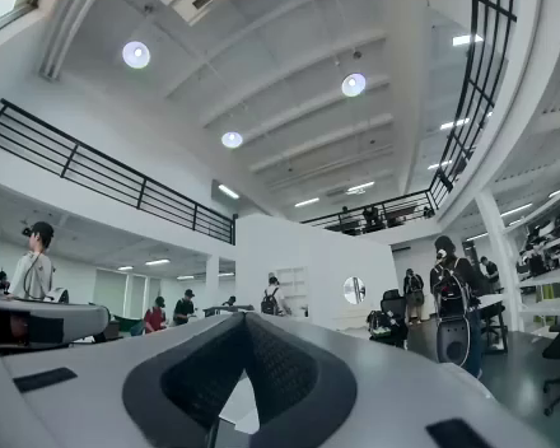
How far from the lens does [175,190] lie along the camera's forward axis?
400.3 cm

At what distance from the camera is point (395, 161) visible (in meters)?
6.729

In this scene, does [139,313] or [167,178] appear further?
[139,313]

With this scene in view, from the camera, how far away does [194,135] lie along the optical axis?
466.4 centimetres

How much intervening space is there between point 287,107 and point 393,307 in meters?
5.306

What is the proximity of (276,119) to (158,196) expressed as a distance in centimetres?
387.6

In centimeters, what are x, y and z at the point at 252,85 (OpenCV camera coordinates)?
(-56.7, -335.4, 402.6)

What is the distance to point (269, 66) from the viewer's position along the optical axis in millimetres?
3703

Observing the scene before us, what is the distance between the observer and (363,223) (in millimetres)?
5854

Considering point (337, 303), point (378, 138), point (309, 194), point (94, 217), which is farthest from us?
point (309, 194)

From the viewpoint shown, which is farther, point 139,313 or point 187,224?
point 139,313

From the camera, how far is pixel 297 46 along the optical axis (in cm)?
333.0

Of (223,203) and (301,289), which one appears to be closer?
(301,289)

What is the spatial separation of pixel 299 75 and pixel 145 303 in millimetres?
10029

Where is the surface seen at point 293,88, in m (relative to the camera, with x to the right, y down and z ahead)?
(0.439, -3.475, 4.375)

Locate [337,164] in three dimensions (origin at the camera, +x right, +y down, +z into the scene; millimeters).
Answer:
(2178, -2175, 6952)

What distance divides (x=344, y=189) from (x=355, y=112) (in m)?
3.715

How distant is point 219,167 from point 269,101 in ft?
7.871

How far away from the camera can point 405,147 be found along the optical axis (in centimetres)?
541.7

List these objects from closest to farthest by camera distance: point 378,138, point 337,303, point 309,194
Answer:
point 337,303
point 378,138
point 309,194

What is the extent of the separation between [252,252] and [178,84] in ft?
14.702

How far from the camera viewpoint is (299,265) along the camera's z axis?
427.8cm

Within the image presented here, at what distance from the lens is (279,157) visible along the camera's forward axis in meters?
6.519
